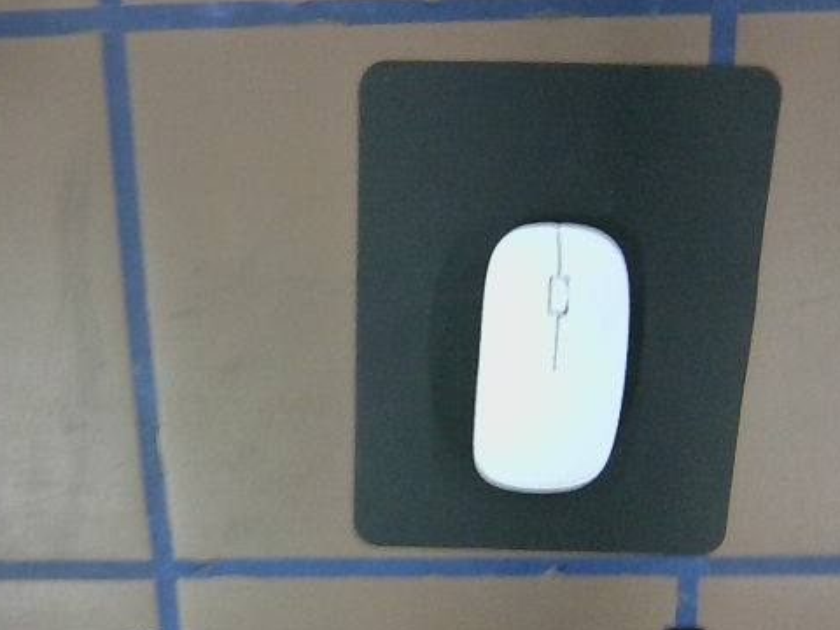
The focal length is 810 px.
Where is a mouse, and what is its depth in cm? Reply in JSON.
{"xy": [552, 357], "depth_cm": 32.5}
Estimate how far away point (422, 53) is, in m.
0.321
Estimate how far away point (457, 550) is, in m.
0.368
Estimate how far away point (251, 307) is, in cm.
34.5
